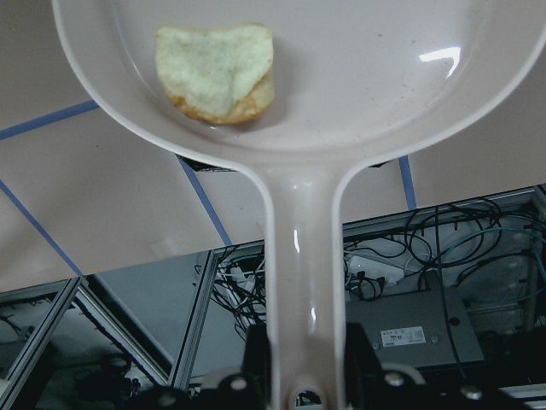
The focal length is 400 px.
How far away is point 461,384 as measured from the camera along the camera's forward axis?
10.8 cm

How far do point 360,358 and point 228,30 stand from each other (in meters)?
0.162

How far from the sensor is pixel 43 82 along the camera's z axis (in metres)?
0.428

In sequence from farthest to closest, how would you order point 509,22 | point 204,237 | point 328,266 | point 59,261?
point 59,261 > point 204,237 > point 509,22 > point 328,266

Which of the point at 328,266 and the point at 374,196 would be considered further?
the point at 374,196

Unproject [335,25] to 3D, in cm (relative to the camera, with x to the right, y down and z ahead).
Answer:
(3.2, -9.4, 20.7)

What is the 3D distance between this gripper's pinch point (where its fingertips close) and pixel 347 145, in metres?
0.096

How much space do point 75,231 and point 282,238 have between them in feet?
1.738

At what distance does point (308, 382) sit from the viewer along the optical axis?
5.27 inches

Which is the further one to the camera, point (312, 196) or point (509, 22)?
point (509, 22)

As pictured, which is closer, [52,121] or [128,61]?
[128,61]

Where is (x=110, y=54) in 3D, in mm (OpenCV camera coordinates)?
(-80, -73, 193)

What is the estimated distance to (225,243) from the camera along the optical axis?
1.855ft

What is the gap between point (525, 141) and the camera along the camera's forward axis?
16.61 inches

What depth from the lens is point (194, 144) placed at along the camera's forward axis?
172 mm

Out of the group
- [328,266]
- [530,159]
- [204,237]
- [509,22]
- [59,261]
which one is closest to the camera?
[328,266]

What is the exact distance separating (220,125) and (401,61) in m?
0.098

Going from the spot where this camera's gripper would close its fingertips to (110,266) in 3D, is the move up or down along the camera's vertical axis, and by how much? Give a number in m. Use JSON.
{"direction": "down", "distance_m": 0.039}

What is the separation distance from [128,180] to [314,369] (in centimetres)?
43.4

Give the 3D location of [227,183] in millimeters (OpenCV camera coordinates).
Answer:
(-60, -28, 501)

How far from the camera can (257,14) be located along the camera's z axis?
20.9cm

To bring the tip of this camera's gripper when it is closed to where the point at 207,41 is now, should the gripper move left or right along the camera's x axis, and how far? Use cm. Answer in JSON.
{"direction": "left", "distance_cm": 4.5}

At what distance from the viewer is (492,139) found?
1.392ft

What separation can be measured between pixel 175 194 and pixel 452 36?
39.5cm

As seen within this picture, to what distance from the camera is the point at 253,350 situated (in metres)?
0.135

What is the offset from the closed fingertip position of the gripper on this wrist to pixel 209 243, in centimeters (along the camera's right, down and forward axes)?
(-10.6, -0.2, 41.1)

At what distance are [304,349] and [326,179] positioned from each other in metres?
0.061
